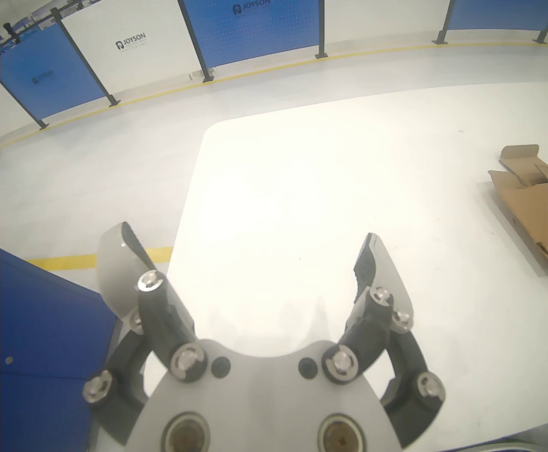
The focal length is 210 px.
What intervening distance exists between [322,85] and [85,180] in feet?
8.341

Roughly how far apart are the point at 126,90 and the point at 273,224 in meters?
3.929

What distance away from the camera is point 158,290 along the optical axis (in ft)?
0.243

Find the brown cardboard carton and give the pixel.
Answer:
[523,202]

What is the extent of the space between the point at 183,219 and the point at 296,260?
0.690 ft

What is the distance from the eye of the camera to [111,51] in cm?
235.2

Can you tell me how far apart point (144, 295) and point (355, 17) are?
338.5cm

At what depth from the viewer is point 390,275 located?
93 millimetres

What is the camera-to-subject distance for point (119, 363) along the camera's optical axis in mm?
70

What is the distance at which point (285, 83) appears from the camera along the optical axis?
2.222 meters

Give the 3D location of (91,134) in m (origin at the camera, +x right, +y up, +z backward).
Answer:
(-2.310, 1.206, -2.572)

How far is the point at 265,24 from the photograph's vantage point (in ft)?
7.509

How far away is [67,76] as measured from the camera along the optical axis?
255.8cm

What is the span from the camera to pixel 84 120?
2.981m

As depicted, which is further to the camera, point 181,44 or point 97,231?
point 181,44

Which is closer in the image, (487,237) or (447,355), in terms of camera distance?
(447,355)

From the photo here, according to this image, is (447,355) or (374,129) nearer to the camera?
(447,355)

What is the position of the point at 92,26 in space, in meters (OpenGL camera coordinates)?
(-2.019, 2.318, -2.082)
